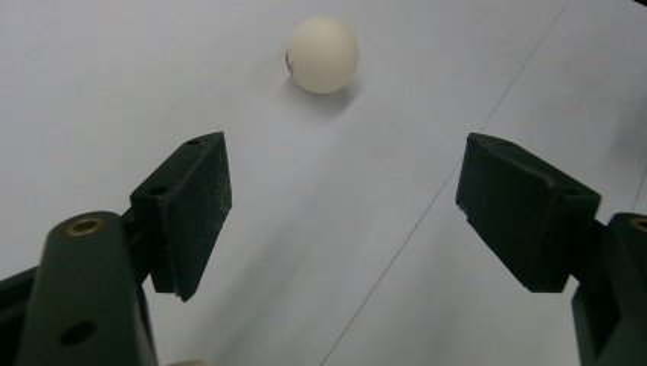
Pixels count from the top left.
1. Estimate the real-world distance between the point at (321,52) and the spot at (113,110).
11.2 centimetres
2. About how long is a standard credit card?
A standard credit card is about 8.6 centimetres long.
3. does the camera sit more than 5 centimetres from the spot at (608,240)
yes
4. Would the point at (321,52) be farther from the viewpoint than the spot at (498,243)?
yes
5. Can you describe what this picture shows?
A small, pale round object rests on a white surface marked with thin dark lines, seen between the two dark jaws of a gripper.
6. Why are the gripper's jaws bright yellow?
They aren't yellow; they're dark, nearly black.
